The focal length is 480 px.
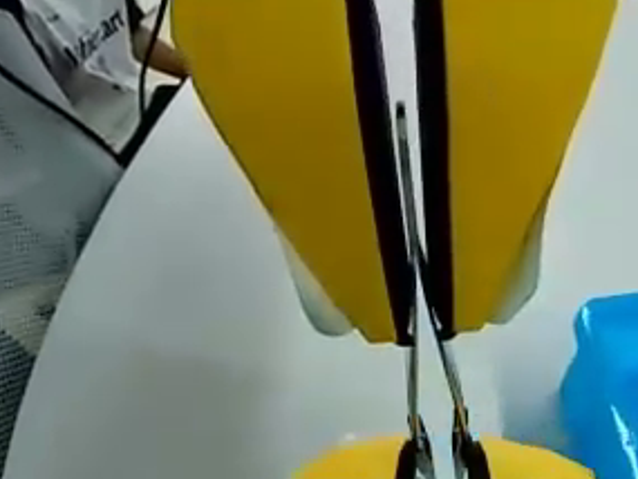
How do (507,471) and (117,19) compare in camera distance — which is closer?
(507,471)

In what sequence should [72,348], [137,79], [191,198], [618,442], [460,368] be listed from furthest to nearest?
[137,79], [191,198], [72,348], [460,368], [618,442]

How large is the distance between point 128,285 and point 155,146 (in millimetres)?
136

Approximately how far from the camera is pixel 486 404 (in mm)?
179

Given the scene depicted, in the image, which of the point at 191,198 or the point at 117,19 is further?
the point at 117,19

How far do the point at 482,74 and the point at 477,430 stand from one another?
16.4cm

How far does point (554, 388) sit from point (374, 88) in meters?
0.177

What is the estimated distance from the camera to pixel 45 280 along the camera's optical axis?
0.266m

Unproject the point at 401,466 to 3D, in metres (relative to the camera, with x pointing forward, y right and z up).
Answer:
(0.091, 0.015, -0.048)

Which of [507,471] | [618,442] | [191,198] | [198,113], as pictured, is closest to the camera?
[507,471]

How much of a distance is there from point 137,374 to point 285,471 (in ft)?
0.284

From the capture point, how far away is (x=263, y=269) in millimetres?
248

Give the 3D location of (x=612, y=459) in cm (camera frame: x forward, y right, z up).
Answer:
(11.9, 8.9, -7.3)

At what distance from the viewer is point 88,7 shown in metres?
0.684

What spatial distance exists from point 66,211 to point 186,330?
136 millimetres

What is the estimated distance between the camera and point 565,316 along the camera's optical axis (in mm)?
201

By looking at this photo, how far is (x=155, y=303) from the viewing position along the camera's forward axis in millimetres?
241

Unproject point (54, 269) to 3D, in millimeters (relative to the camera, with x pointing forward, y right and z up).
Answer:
(274, -174, -20)

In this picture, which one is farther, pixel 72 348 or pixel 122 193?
pixel 122 193

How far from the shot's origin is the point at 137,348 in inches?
8.76

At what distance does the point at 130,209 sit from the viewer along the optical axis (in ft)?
0.978

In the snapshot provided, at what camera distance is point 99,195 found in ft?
1.026

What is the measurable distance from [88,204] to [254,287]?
0.152 m
